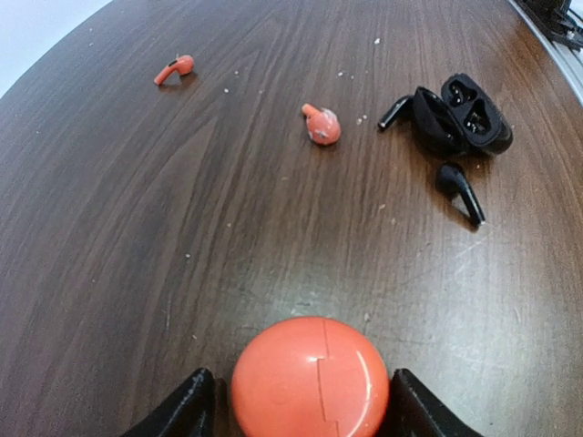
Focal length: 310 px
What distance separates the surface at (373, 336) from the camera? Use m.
0.104 m
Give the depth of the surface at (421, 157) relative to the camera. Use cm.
14.3 cm
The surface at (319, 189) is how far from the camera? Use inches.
5.4 in
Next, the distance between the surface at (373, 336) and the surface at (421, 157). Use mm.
90 mm
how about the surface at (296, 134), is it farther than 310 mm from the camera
nope
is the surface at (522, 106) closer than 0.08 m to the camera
nope
